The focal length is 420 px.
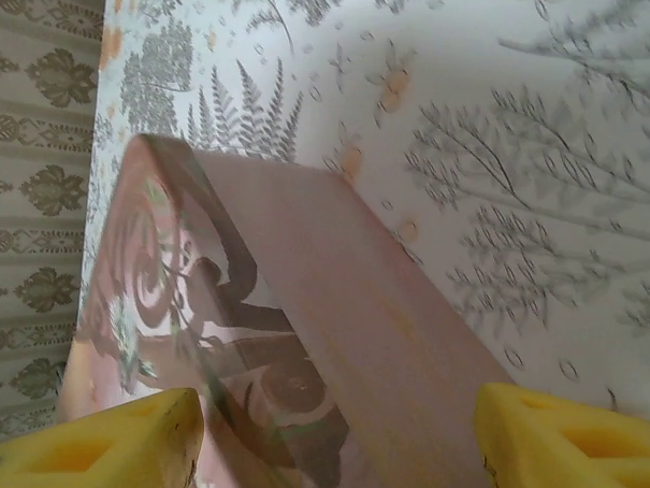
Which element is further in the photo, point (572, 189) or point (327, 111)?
point (327, 111)

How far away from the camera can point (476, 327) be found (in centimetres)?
13.8

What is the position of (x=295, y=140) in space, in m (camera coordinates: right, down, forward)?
(-0.014, -0.051, 0.208)

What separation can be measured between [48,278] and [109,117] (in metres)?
0.276

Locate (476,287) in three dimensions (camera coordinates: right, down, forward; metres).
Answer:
(0.050, 0.014, 0.138)

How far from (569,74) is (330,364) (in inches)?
4.11

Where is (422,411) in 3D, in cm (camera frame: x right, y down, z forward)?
(2.5, 4.2, 10.5)

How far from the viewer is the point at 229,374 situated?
0.308 ft

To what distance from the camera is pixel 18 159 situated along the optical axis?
515 millimetres

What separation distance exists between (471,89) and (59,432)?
143mm

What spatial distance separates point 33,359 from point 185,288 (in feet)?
2.096

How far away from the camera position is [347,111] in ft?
0.596

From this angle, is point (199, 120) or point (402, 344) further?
point (199, 120)

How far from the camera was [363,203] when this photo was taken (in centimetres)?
17.4

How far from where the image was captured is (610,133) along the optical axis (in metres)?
0.109

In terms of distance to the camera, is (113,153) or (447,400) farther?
(113,153)

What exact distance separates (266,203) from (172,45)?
0.795ft

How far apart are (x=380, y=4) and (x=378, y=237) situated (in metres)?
0.094

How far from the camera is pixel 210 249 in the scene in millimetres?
109

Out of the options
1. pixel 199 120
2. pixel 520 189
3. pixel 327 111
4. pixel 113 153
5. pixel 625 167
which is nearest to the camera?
pixel 625 167

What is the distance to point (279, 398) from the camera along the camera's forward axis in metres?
0.091

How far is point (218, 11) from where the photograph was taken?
265mm

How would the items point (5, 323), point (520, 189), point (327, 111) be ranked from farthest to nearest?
point (5, 323), point (327, 111), point (520, 189)
